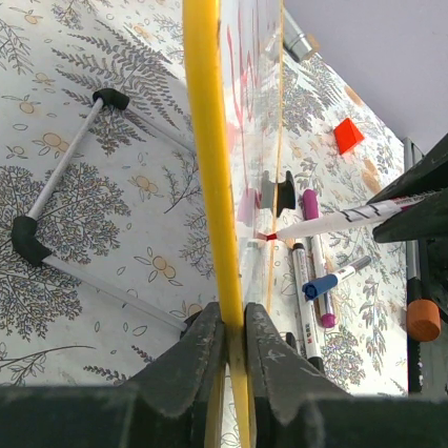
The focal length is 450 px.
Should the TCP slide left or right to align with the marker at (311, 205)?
right
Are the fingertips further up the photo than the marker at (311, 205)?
no
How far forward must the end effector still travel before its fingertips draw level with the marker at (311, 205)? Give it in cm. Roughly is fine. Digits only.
22
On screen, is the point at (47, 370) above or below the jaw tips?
below
